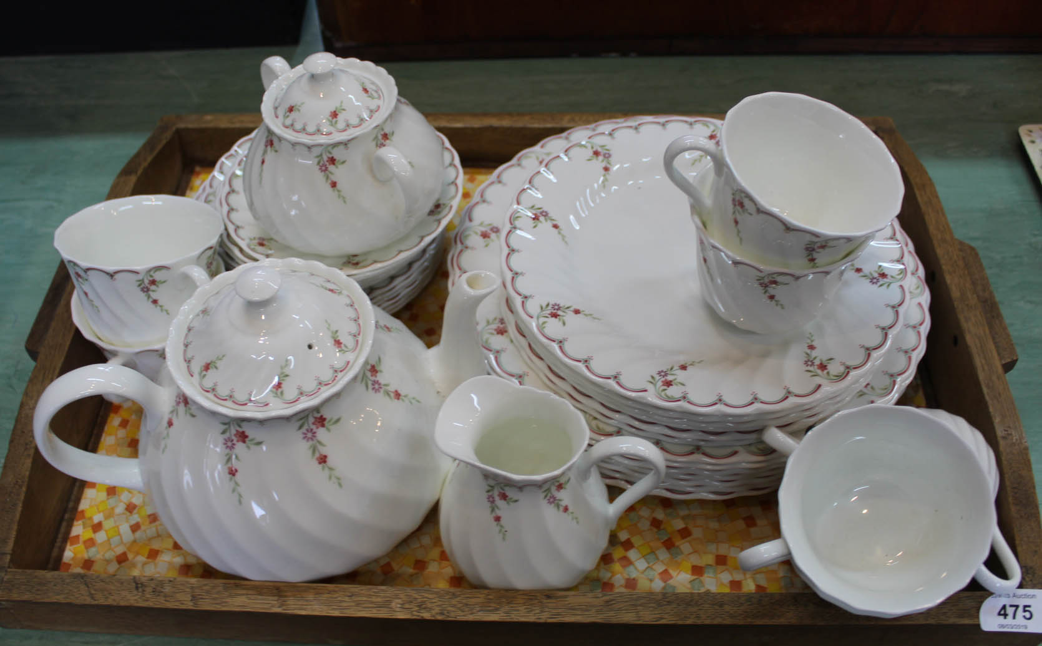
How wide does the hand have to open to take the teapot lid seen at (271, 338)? 0.103 m
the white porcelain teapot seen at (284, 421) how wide 0.223 m
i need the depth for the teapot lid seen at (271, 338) 0.549 m
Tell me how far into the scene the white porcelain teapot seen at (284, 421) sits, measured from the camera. 0.554 m
